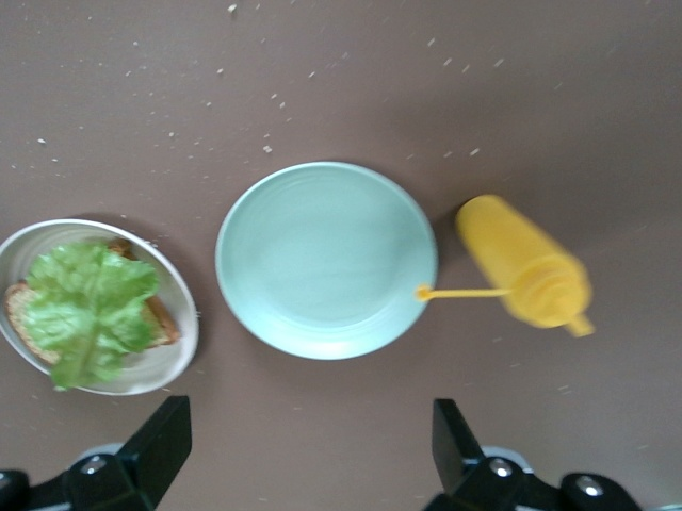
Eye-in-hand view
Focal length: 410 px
the lettuce seen at x=90, y=303 L-R distance from jaws - Left: 21.7cm.
gripper lateral delta to the yellow squeeze bottle seen at x=523, y=272 - Right: 12.3cm.
Vertical direction from the tool axis to the yellow squeeze bottle seen at x=523, y=272 in wrist view - Up.
fingers to the lettuce seen at x=90, y=303 forward along the approach axis - 21.0cm.
